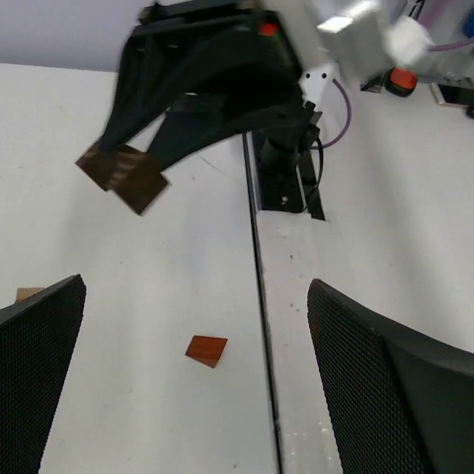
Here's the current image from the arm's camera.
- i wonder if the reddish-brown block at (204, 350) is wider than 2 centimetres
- Yes.
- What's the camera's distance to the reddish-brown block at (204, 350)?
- 49.9 centimetres.
